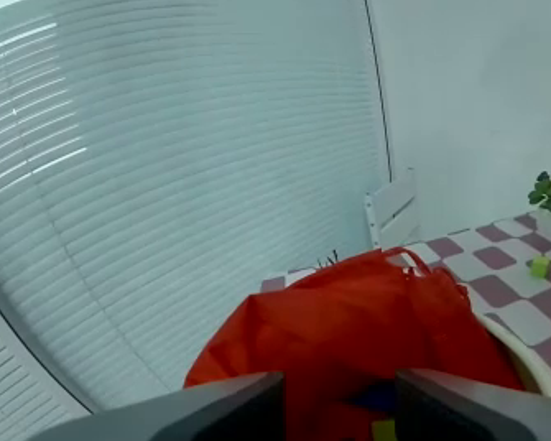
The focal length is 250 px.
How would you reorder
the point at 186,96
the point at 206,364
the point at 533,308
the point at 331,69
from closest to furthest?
1. the point at 206,364
2. the point at 533,308
3. the point at 186,96
4. the point at 331,69

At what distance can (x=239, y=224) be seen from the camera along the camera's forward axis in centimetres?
58.0

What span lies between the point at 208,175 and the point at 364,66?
0.602 m

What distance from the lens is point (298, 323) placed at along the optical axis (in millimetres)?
140

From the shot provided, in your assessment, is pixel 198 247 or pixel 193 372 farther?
pixel 198 247

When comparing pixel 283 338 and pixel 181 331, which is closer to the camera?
pixel 283 338

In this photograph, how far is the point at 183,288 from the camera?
52.3 centimetres

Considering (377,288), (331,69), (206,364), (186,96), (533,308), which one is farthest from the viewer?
(331,69)

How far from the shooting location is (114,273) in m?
0.448

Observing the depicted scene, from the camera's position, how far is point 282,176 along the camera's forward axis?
0.624 meters

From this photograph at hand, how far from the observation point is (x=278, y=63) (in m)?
0.569

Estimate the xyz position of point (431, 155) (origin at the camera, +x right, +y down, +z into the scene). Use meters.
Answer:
(0.650, -0.301, 0.916)

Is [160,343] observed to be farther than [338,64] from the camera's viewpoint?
No

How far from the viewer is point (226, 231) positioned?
0.563 meters

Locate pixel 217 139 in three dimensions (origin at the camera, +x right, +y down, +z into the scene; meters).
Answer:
(-0.123, -0.170, 0.529)

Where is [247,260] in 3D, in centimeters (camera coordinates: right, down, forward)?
(-6.8, 9.5, 60.0)

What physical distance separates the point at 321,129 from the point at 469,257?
1.646 ft

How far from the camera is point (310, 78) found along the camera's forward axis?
2.037ft

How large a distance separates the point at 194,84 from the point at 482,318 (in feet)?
1.896

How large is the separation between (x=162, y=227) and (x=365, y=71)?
2.428 ft

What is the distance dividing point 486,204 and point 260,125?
91.5 cm

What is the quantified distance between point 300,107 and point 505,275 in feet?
2.000

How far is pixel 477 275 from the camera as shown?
0.357 m
